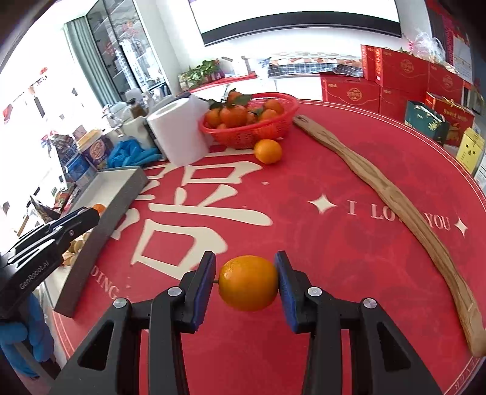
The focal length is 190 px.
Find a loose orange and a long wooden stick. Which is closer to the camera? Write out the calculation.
Loose orange: at (268, 151), depth ≈ 22.7 cm
Long wooden stick: at (395, 200), depth ≈ 15.1 cm
Compare the depths: 15.1 < 22.7
Closer to the camera: long wooden stick
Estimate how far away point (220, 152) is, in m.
0.302
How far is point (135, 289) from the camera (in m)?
0.170
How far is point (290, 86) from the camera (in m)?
1.279
